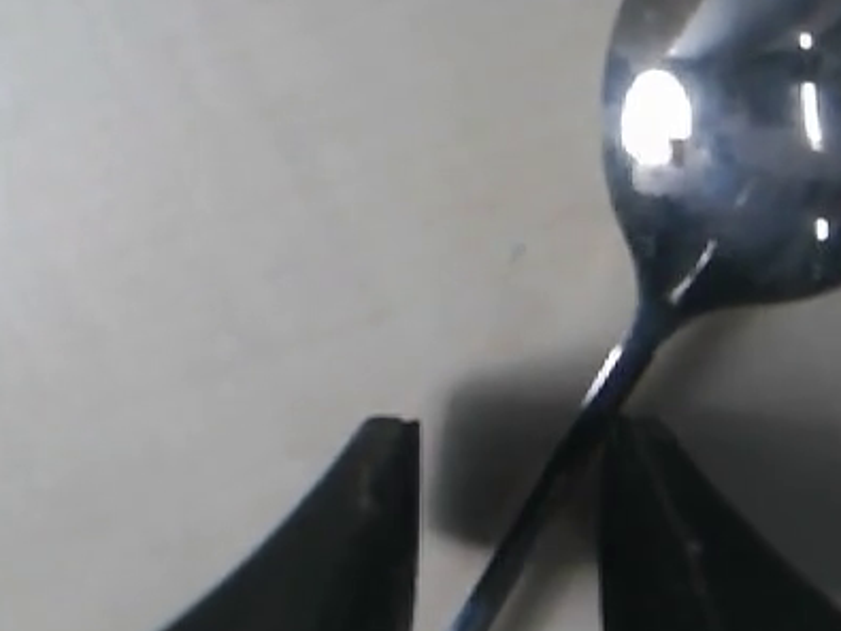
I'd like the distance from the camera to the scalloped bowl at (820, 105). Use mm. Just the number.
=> 107
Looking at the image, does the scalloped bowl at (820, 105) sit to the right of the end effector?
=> yes
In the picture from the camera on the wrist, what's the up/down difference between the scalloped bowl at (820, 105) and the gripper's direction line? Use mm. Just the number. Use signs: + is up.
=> 44
